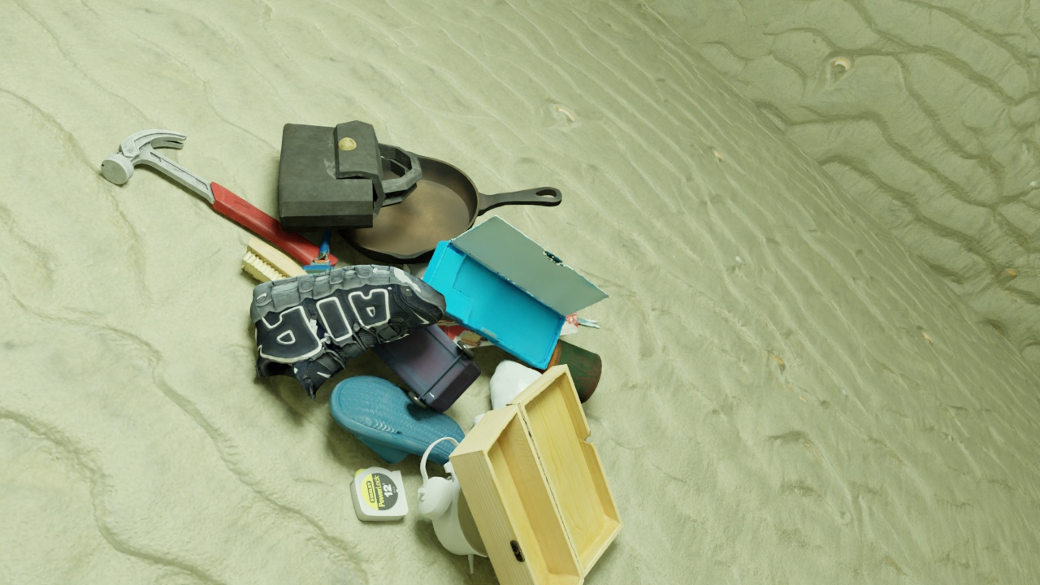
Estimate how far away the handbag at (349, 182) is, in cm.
107.9
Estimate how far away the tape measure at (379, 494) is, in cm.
89.1
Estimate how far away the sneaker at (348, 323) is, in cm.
89.5
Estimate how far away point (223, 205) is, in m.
1.02
